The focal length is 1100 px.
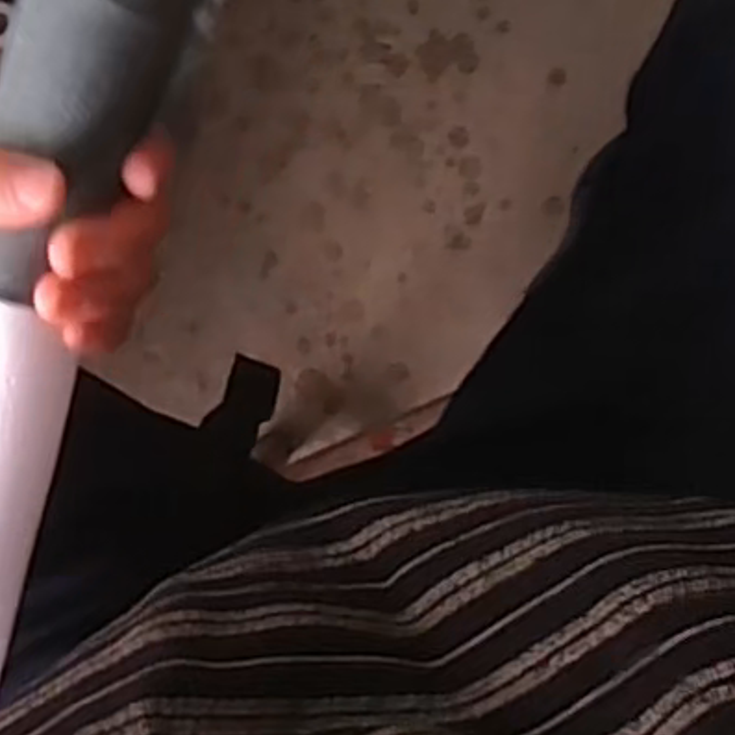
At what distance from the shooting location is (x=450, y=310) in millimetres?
1048

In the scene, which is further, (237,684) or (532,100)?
(532,100)

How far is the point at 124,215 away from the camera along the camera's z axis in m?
0.336

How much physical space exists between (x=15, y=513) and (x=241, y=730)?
0.147 metres

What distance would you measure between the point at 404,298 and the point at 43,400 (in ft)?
2.335

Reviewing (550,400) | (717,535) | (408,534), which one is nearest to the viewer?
(717,535)

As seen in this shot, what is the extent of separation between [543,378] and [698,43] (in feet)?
0.610

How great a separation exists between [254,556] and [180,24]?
0.523 feet

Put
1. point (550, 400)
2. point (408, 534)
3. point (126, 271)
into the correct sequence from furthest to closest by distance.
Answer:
1. point (550, 400)
2. point (126, 271)
3. point (408, 534)

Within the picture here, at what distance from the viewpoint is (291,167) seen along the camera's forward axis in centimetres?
102.2

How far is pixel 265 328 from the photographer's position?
106.3 cm

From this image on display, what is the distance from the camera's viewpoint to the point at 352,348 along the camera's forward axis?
3.487ft

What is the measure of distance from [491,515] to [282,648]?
6.4cm

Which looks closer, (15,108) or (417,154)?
(15,108)

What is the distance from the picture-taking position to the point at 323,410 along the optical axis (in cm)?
106.7

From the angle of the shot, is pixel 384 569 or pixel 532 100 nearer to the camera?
pixel 384 569

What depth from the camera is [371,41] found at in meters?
1.025

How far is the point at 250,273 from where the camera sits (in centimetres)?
104.7

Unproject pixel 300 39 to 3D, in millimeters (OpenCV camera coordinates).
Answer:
(-62, -304, 1001)

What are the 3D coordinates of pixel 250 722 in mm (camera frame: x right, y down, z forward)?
(-28, 84, 264)

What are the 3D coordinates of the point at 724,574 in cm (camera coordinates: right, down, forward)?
(7.7, 4.5, 24.0)

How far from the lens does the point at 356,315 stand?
1.062 m

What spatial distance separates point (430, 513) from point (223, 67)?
802 mm
